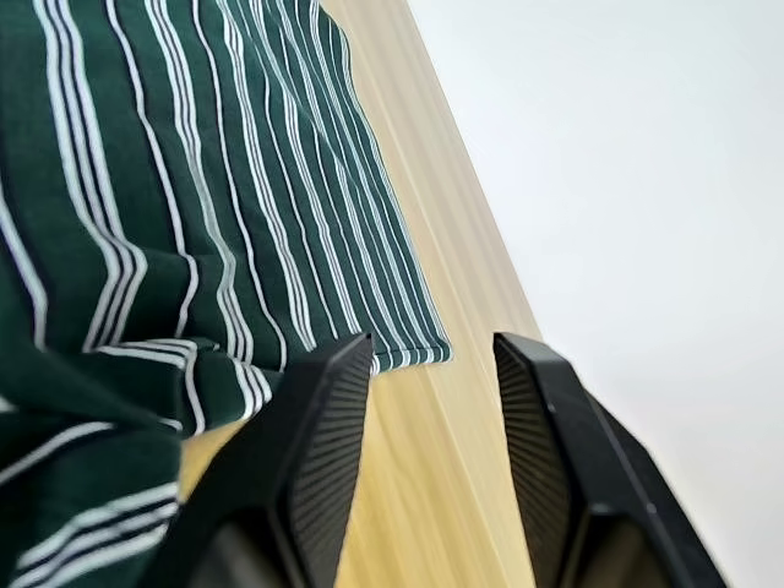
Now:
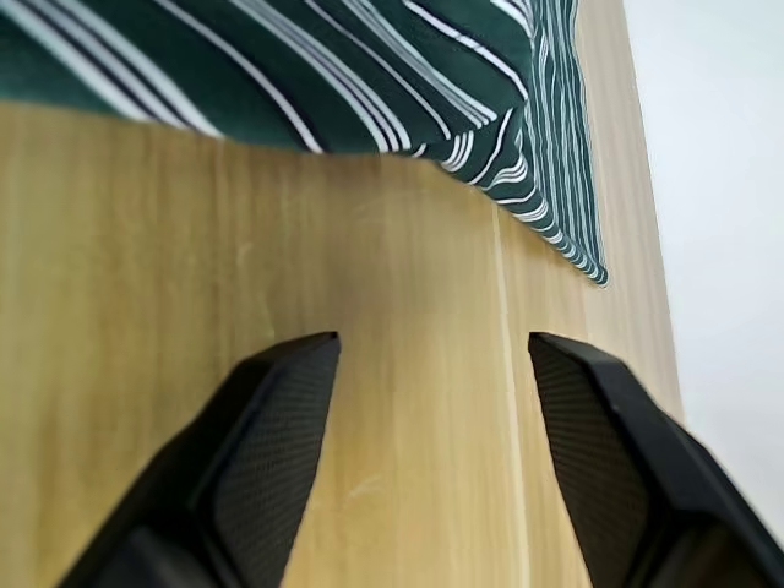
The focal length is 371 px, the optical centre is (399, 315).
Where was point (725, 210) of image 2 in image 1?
[531, 205]
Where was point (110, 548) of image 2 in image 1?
on the gripper
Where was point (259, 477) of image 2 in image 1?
on the gripper
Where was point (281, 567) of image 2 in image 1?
on the gripper
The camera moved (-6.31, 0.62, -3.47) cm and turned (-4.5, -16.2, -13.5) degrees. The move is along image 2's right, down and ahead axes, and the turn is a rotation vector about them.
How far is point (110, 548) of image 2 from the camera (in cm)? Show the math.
Match in image 1: it moves with the camera, so can't triangulate
Estimated depth ≈ 4.6 cm
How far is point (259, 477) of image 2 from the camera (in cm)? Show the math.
Match in image 1: it moves with the camera, so can't triangulate
Estimated depth ≈ 6.2 cm
